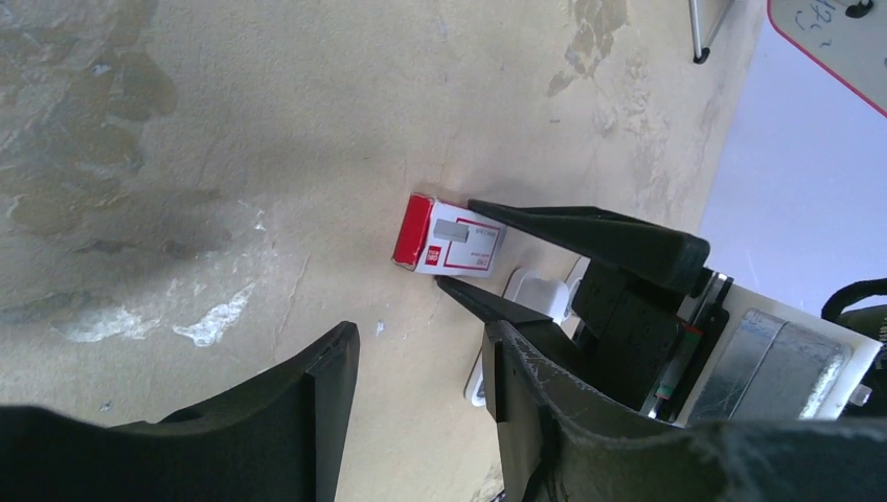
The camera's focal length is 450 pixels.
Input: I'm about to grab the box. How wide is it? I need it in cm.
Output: Roughly 3.7cm.
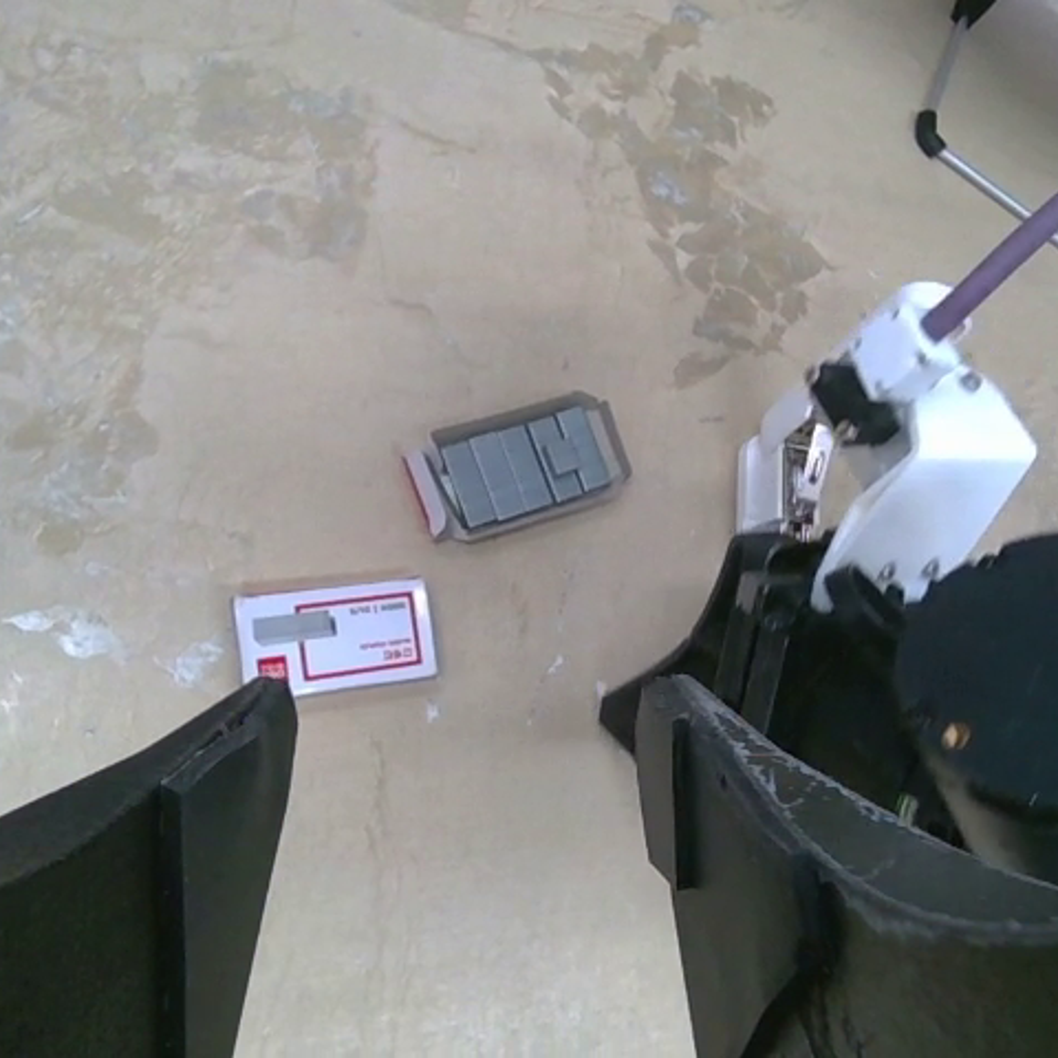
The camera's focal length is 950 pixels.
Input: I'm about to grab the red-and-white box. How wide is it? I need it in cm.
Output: Roughly 3.6cm.
